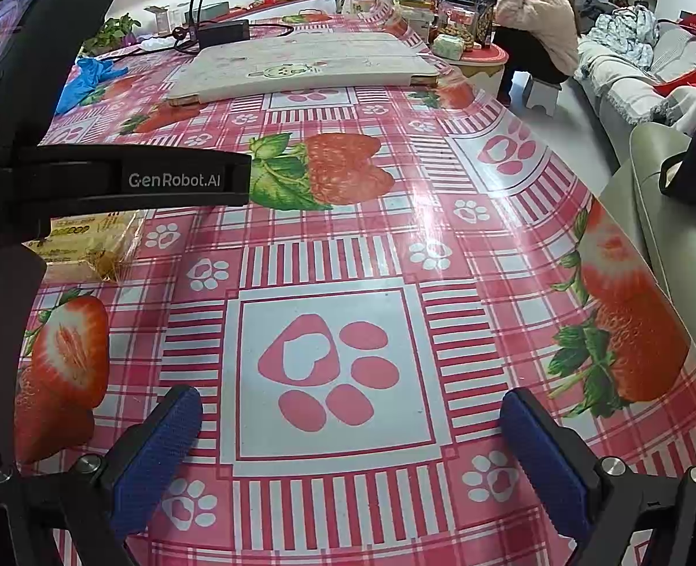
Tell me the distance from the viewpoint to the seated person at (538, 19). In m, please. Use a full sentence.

In this image, the depth of the seated person at (538, 19) is roughly 1.109 m.

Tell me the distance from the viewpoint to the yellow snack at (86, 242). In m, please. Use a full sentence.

In this image, the depth of the yellow snack at (86, 242) is roughly 0.136 m.

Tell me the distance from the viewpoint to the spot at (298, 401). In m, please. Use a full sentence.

In this image, the depth of the spot at (298, 401) is roughly 0.111 m.

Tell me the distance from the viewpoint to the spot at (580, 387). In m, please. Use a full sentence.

In this image, the depth of the spot at (580, 387) is roughly 0.106 m.

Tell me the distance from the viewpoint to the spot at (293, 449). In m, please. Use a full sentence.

In this image, the depth of the spot at (293, 449) is roughly 0.101 m.

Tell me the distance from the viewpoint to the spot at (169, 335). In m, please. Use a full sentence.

In this image, the depth of the spot at (169, 335) is roughly 0.125 m.

